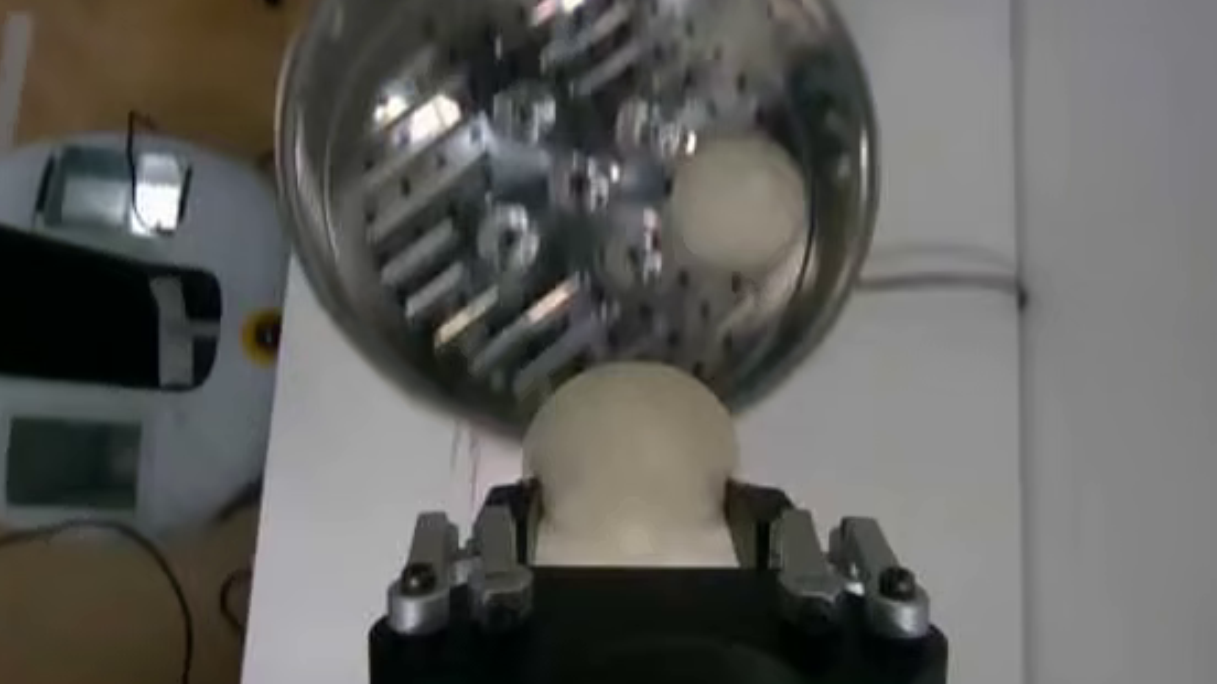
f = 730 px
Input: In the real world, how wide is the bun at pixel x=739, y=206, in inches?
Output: 3.0 in
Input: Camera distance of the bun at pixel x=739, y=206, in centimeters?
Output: 39.2 cm
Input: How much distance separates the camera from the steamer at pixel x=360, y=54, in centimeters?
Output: 40.6 cm
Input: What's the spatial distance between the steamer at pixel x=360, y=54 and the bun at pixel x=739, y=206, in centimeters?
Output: 22.6 cm
